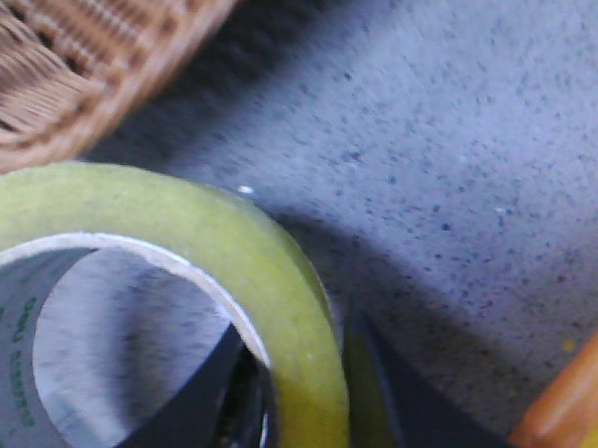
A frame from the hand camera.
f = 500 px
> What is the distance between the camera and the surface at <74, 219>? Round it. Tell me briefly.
Close to 8 cm.
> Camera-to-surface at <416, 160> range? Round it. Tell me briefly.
Depth: 19 cm.
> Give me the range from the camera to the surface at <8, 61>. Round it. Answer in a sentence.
It's about 19 cm away.
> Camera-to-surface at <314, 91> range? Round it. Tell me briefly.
20 cm or so.
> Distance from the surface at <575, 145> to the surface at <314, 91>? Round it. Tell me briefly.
Best guess: 10 cm.
